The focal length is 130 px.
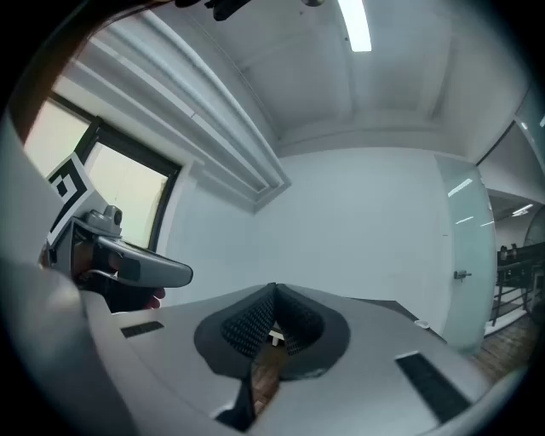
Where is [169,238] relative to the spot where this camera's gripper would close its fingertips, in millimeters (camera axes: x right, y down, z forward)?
(-854, 97, 769)

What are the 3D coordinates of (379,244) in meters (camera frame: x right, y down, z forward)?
(1.125, 0.270, 1.146)

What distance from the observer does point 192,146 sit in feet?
3.247

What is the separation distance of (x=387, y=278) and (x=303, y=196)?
1385 millimetres

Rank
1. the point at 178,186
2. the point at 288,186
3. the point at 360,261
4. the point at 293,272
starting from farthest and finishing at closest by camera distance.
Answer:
the point at 288,186 > the point at 293,272 > the point at 360,261 > the point at 178,186

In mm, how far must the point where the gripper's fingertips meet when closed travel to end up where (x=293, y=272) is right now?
1496

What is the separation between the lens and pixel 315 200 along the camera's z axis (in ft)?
5.229

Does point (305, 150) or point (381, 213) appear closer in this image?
point (381, 213)

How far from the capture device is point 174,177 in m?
1.065

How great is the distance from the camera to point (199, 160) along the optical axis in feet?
3.593

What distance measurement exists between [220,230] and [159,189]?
0.779m

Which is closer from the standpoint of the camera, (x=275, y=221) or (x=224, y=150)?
(x=224, y=150)

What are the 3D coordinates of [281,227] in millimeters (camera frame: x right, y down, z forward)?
(93, 108, 1700)

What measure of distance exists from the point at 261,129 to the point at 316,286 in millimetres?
2540

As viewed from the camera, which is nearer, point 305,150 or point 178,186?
point 178,186

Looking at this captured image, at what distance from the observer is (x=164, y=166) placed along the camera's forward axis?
955 mm

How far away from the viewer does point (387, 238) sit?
3.694ft

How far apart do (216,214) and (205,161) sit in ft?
1.891

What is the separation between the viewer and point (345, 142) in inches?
65.99

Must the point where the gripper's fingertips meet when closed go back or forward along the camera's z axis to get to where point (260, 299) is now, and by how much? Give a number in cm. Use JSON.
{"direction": "back", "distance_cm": 2.3}

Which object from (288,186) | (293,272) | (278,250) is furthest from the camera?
(288,186)

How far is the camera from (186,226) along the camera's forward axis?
1.038m

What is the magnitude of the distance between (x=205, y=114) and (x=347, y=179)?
66.10 inches

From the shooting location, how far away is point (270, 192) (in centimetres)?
193.5

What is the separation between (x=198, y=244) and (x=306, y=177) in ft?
5.166

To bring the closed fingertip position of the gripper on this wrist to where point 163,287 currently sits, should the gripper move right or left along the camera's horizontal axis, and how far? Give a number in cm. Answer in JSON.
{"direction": "left", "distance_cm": 10.5}

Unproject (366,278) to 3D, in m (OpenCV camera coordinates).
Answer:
(0.965, 0.621, 1.112)
